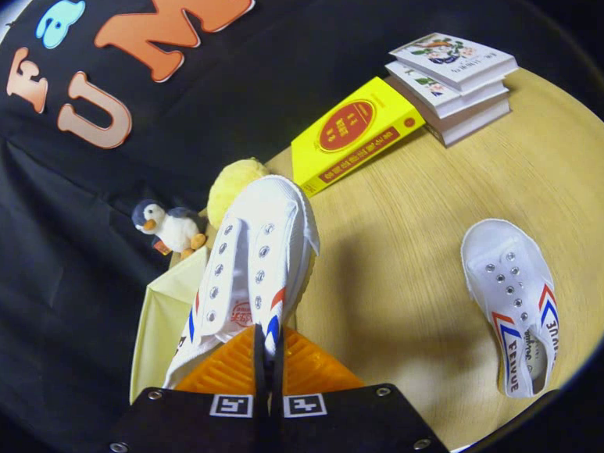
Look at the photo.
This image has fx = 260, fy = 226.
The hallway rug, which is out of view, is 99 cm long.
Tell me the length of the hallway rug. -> The hallway rug is 99 cm long.
Depth to the little penguin toy @ (x=169, y=226), please. A rough figure will do. -> ~0.63 m
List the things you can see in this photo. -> There are two white canvas shoes, a yellow book, a stack of white books, a penguin toy, a fuzzy yellow object, a cream box and some colorful letters on a dark cloth.
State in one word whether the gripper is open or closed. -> Closed
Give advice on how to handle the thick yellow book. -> Grip it firmly across its spine and covers so that it doesn't fall open or slip.
